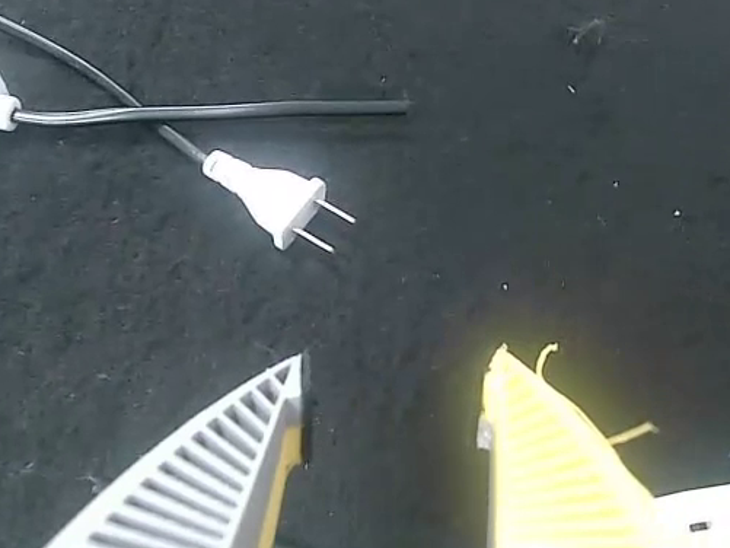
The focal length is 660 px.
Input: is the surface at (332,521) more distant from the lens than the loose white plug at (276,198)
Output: No
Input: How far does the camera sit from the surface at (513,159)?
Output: Its depth is about 0.247 m.
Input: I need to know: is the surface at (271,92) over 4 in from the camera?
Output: Yes
